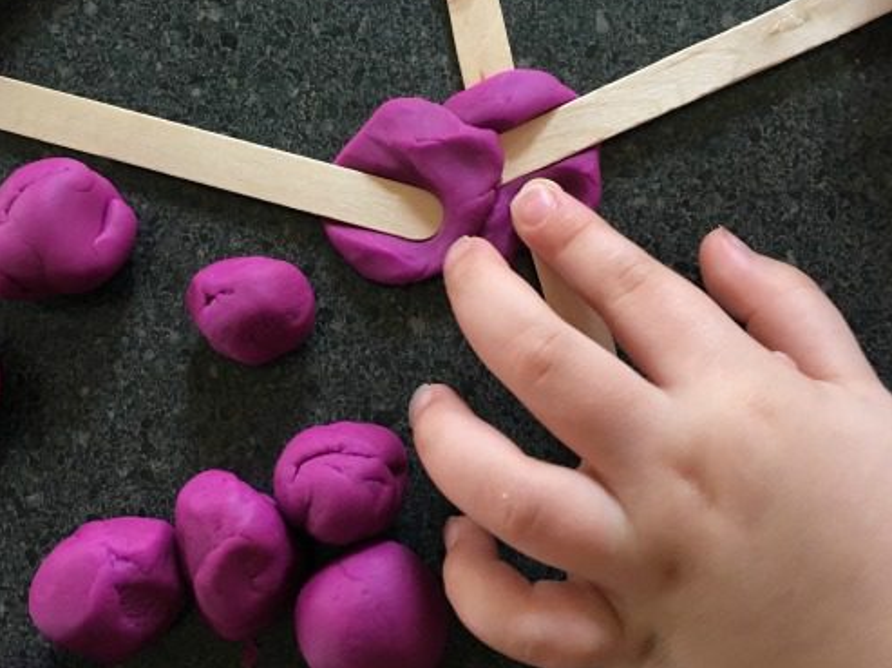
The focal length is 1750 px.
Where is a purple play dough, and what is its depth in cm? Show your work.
Location: (455, 171)
Edges: (335, 247), (574, 95)
Apparent size = √((574 - 335)² + (247 - 95)²) = 283 px
True size ≈ 5.8 cm
Distance from the camera = focal length · true size / apparent size = 1750 · 5.8 / 283 = 35.9 cm
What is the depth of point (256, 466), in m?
0.361
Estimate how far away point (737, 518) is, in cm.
30.4
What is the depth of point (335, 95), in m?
0.368
